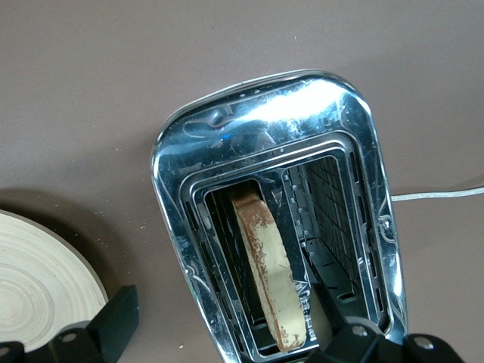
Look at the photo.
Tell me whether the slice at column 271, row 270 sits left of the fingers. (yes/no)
no
